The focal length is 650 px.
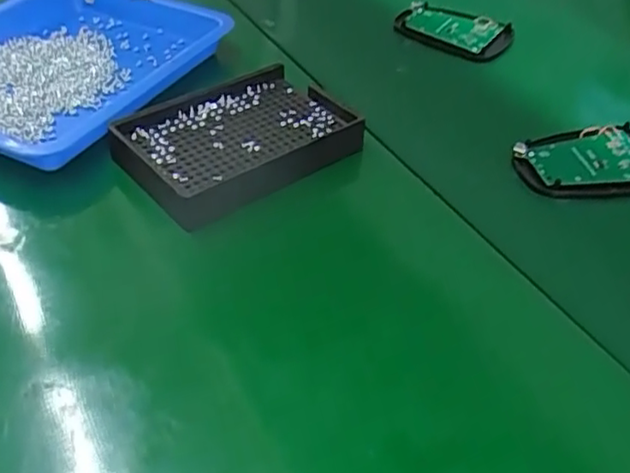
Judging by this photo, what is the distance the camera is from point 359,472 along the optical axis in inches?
10.24

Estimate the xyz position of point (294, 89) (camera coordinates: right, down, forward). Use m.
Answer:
(-0.015, -0.103, 0.456)

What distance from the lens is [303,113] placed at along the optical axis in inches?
17.03

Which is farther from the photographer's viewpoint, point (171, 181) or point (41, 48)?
point (41, 48)

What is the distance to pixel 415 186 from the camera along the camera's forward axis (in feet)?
1.488

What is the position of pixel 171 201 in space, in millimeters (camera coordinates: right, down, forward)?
(-79, -19, 355)

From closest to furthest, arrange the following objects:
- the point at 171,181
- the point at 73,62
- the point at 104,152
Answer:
the point at 171,181
the point at 104,152
the point at 73,62

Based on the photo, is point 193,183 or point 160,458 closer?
point 160,458

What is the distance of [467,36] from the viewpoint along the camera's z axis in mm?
548

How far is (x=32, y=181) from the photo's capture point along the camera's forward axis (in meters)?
0.398

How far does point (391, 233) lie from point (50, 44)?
0.294 metres

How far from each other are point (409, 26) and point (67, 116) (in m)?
0.303

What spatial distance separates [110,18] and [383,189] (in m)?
0.280

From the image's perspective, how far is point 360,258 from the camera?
473 mm

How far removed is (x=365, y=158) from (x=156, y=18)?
22.4 centimetres

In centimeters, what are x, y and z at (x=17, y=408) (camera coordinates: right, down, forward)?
(-12.7, 7.3, 27.3)

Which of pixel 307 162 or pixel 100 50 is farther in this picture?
pixel 100 50

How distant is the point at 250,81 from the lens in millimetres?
447

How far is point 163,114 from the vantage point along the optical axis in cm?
40.9

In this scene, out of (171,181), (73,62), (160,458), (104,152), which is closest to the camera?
(160,458)

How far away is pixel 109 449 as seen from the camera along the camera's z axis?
0.258m

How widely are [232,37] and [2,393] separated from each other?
33.1 centimetres

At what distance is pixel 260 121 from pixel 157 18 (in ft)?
0.566
